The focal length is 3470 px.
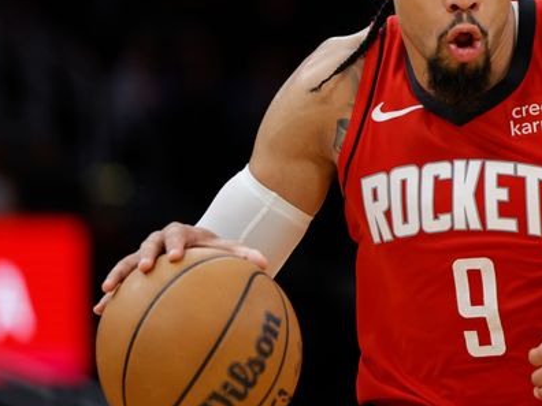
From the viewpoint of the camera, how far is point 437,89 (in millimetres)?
9164

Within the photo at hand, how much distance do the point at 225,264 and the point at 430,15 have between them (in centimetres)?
84

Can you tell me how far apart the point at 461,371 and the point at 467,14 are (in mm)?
953

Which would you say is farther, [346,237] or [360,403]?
[346,237]

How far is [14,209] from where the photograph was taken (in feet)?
82.9

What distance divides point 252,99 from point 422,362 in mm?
19825

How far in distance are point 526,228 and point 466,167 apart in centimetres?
25

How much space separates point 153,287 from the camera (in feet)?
29.3

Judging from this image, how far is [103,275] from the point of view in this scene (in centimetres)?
2560

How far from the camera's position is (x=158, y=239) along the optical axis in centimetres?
915

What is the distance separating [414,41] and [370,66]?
462 mm

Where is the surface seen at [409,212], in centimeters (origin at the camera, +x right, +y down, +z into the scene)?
(37, 3, 915)

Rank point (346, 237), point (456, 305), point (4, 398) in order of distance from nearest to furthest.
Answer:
point (456, 305)
point (4, 398)
point (346, 237)

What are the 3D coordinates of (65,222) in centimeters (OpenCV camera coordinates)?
(-142, 13, 2401)

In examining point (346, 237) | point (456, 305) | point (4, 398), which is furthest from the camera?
point (346, 237)

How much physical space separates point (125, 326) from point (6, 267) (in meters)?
14.8

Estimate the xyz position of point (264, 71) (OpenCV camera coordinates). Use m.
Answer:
(-0.05, -1.10, 29.10)

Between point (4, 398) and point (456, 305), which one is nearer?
point (456, 305)

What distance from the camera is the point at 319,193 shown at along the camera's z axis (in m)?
9.92

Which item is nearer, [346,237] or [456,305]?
[456,305]

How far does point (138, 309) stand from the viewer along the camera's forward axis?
29.1 feet

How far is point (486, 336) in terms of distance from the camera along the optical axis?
29.5 feet

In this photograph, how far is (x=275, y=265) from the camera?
32.8 feet
